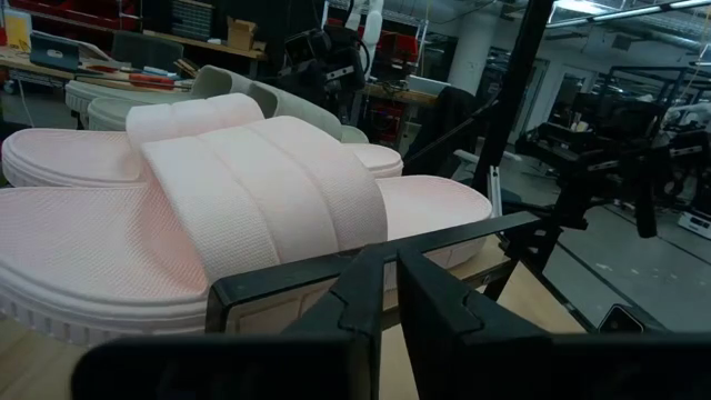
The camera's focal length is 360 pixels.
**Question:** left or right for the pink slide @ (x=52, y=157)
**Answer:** left

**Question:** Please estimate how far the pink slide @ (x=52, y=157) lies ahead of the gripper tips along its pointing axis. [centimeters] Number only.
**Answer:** 8

